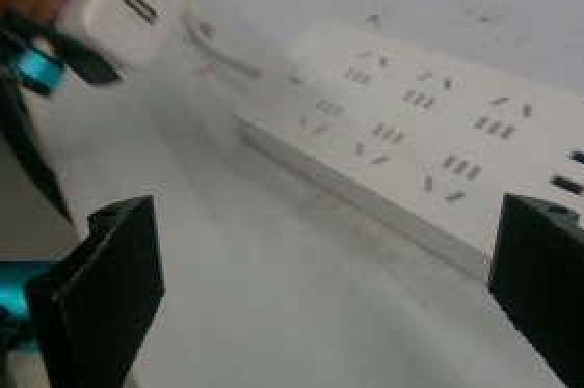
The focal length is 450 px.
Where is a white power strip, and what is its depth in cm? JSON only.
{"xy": [425, 133], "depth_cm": 21.7}
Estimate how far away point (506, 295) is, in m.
0.108
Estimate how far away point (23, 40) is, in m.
0.173
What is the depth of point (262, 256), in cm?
25.5
